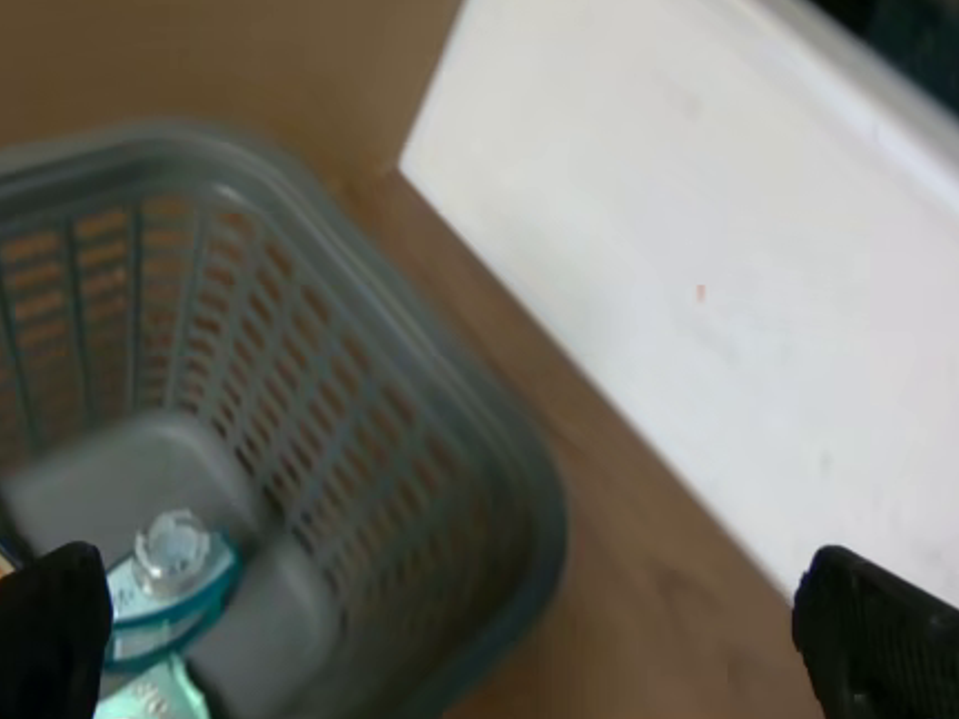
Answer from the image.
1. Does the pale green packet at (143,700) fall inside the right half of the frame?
no
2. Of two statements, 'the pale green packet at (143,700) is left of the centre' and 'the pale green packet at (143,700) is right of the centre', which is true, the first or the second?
the first
